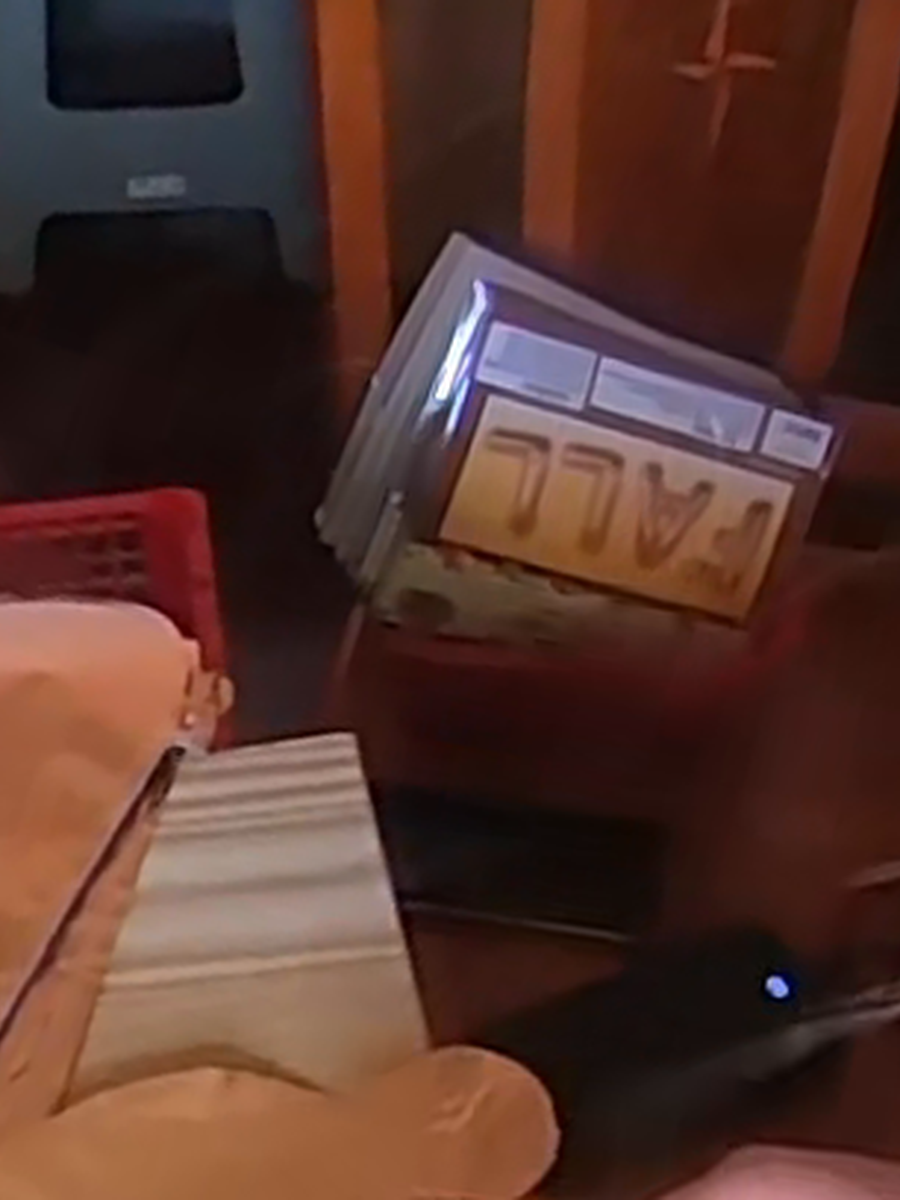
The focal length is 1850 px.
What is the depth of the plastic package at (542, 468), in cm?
91.7
